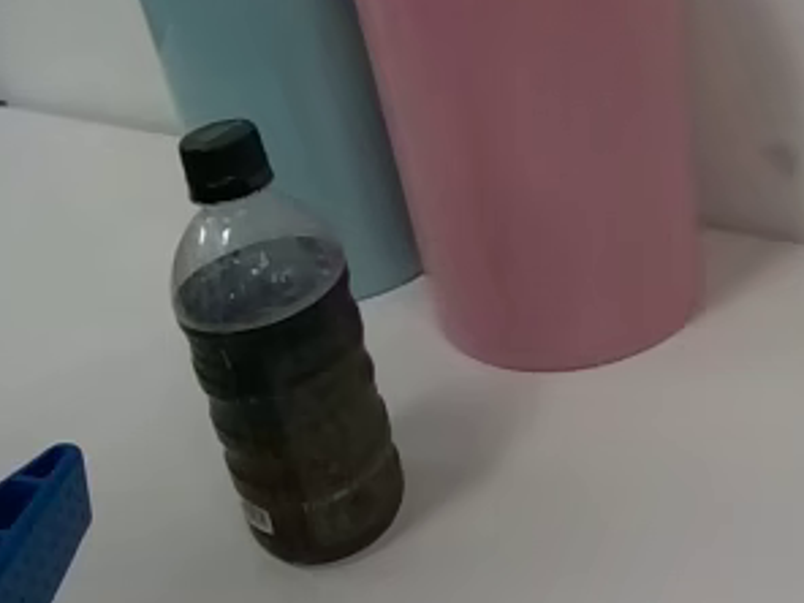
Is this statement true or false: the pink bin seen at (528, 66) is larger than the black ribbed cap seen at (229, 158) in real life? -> true
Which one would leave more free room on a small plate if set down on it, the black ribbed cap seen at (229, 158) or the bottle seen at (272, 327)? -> the black ribbed cap
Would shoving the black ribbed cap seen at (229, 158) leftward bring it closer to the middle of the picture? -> no
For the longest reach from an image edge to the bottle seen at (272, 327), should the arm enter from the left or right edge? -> right
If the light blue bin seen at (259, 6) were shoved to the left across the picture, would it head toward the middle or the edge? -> the edge
